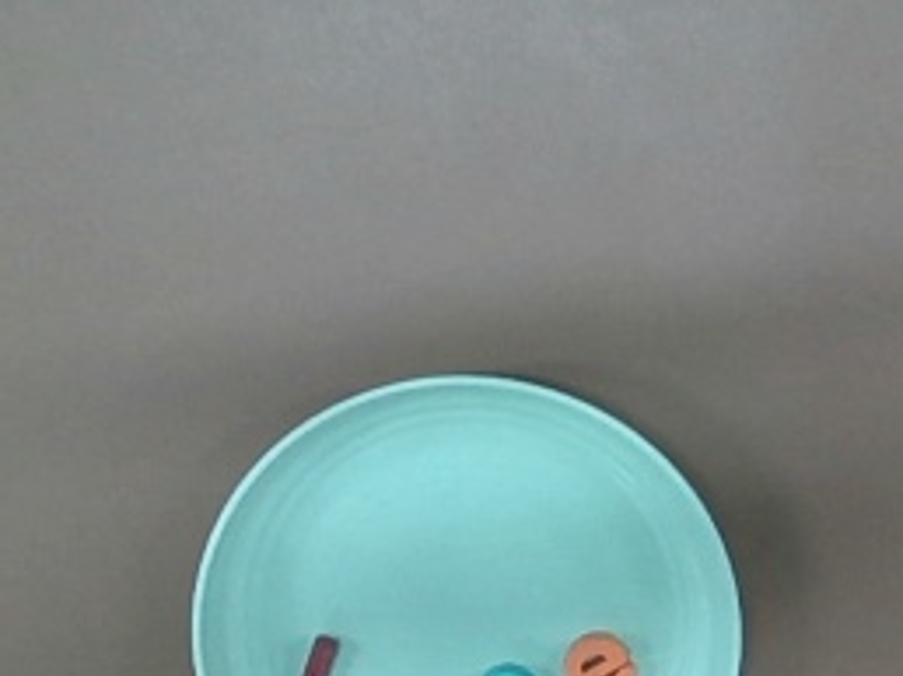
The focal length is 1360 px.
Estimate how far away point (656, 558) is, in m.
0.499
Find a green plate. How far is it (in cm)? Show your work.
Location: (460, 523)
Opposite edges: (194, 633), (740, 633)
Apparent span = 740 − 194 = 546 px
Physical span ≈ 19.6 cm
Depth = focal length × physical span ÷ apparent span = 1360 × 19.6 ÷ 546 = 48.8 cm
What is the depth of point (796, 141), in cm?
47.6
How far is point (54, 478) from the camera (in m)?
0.498
